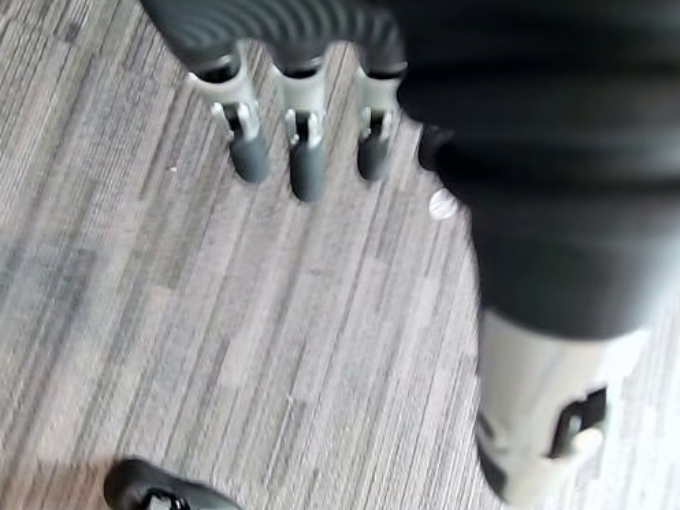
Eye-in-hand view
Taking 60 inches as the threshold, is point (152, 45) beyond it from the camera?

no

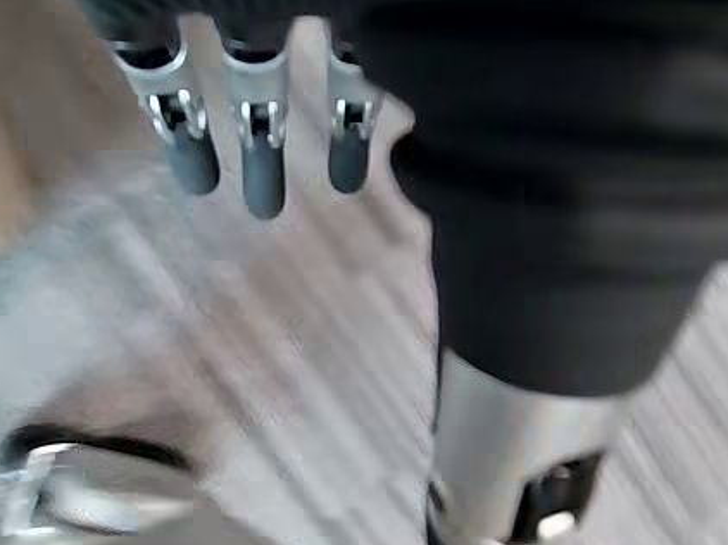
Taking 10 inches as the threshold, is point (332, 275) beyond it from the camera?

yes

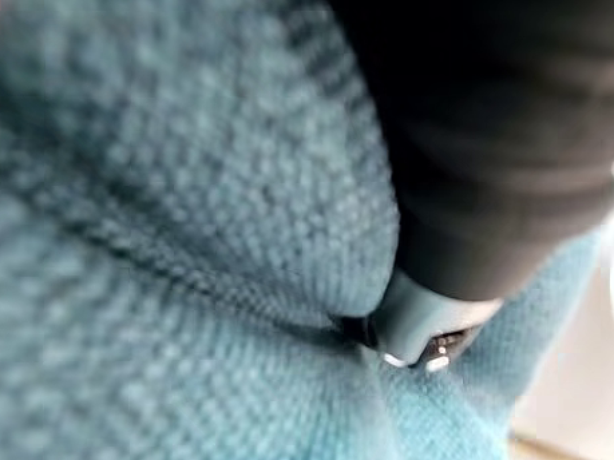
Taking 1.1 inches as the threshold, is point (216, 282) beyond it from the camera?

yes

